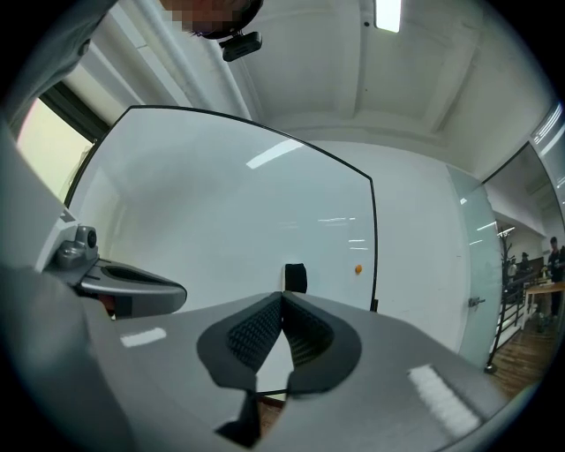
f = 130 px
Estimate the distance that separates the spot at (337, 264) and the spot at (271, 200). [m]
~0.303 meters.
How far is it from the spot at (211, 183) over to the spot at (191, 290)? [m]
~0.277 meters.
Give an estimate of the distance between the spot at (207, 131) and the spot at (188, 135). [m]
~0.062 meters.
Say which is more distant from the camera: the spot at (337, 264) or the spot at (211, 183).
The spot at (337, 264).
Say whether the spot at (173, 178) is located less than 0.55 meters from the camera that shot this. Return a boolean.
True
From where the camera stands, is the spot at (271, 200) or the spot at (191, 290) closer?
The spot at (191, 290).
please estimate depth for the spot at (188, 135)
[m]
~0.329 meters.
